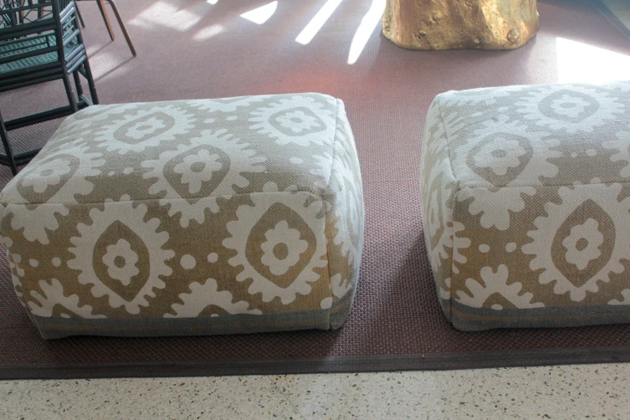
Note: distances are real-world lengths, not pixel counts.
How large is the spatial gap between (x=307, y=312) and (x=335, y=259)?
13 cm

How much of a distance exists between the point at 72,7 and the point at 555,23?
7.28ft

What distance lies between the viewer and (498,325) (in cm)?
114

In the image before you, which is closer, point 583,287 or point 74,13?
point 583,287

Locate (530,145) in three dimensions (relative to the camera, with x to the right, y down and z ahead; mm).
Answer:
(401, -121, 1077)

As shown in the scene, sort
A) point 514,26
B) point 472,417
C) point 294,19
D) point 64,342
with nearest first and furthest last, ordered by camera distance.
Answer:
point 472,417, point 64,342, point 514,26, point 294,19

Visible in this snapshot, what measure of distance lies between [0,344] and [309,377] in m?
0.67

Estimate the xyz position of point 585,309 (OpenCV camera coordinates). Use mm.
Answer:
(515, 189, 1105)

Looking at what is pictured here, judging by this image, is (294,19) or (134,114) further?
(294,19)

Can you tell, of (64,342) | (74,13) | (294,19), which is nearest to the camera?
(64,342)

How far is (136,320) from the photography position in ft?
3.81

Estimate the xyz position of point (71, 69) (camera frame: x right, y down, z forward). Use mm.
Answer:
(-803, -465, 1913)

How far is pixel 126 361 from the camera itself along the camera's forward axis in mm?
1162

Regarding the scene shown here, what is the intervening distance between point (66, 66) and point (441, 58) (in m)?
1.55

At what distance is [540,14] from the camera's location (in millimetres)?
2990

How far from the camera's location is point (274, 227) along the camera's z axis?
106 cm

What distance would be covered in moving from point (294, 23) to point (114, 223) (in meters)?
2.35

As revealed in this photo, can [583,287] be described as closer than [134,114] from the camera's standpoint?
Yes

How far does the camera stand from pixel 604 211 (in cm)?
101

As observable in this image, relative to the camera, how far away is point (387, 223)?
1514 mm

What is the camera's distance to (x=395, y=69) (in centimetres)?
252

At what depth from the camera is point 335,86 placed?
2.40 metres

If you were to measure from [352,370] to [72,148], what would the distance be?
0.73 m
